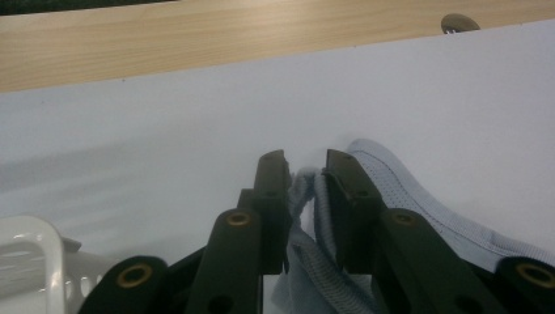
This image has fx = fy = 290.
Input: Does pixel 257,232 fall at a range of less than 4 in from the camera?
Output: Yes.
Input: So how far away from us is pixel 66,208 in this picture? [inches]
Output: About 7.2 in.
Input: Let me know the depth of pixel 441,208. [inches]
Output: About 7.9 in.
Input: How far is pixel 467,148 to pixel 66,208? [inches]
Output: About 12.0 in.
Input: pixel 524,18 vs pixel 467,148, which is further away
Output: Pixel 524,18.
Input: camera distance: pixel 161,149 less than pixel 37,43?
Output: Yes.
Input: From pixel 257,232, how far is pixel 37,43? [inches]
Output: About 11.6 in.
